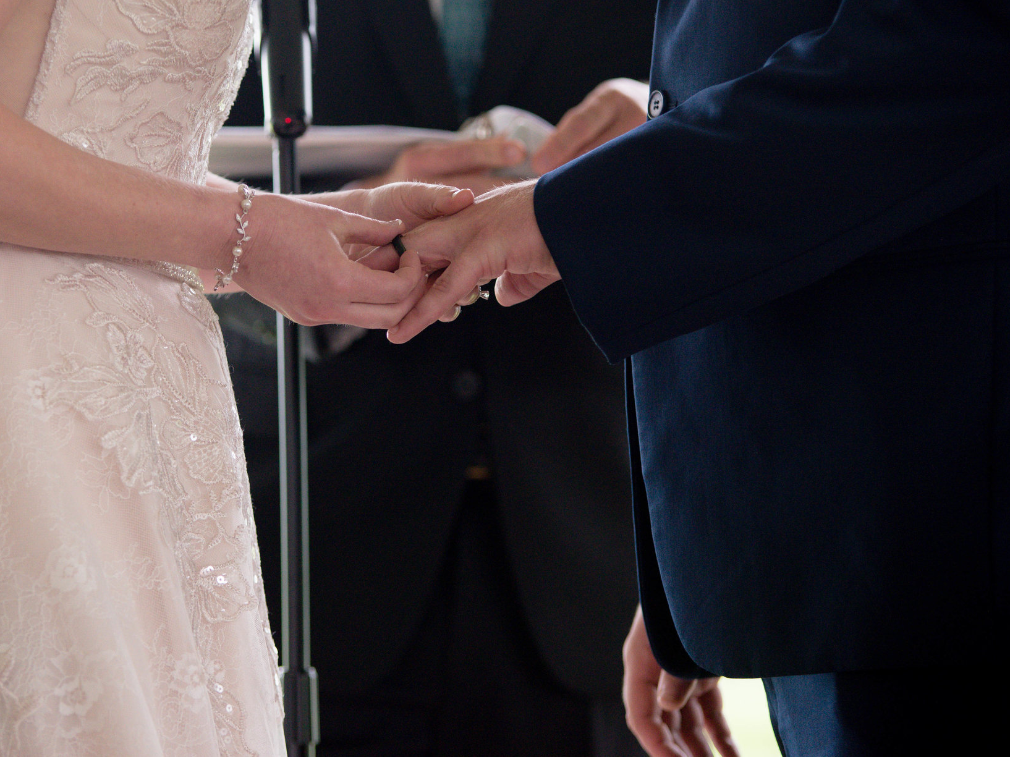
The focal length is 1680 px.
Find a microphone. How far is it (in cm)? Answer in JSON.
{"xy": [282, 0], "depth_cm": 108.1}
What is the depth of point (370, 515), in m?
1.36
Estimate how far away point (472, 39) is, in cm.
145.0
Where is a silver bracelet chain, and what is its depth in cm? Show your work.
Location: (238, 237)
Opposite edges: (221, 290), (249, 186)
Span in pixels = √((249 - 221)² + (290 - 186)²) = 108 px
Actual span ≈ 5.8 cm
Distance from the camera = focal length × actual span / span in pixels = 1680 × 5.8 / 108 = 90.2 cm
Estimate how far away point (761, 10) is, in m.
0.91
